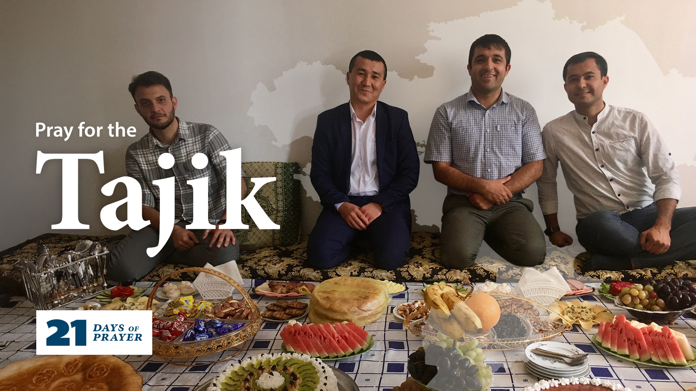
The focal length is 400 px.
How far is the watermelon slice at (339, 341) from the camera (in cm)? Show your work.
Opposite edges: (325, 323), (351, 353)
Physical size: about 11.1 cm
Size in the image = sqrt((351 - 325)^2 + (353 - 323)^2) = 40 px
Distance from the camera = focal length * physical size / size in the image = 400 * 11.1 / 40 = 111.0 cm
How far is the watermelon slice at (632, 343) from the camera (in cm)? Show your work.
Opposite edges: (626, 321), (635, 359)
Physical size: about 10.7 cm
Size in the image = sqrt((635 - 626)^2 + (359 - 321)^2) = 39 px
Distance from the camera = focal length * physical size / size in the image = 400 * 10.7 / 39 = 109.7 cm
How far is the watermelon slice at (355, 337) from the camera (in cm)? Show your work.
Opposite edges: (341, 323), (366, 348)
Physical size: about 10.2 cm
Size in the image = sqrt((366 - 341)^2 + (348 - 323)^2) = 35 px
Distance from the camera = focal length * physical size / size in the image = 400 * 10.2 / 35 = 116.6 cm
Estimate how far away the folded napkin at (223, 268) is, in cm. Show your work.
Opposite edges: (193, 282), (243, 283)
Physical size: about 21.2 cm
Size in the image = sqrt((243 - 193)^2 + (283 - 282)^2) = 50 px
Distance from the camera = focal length * physical size / size in the image = 400 * 21.2 / 50 = 169.6 cm
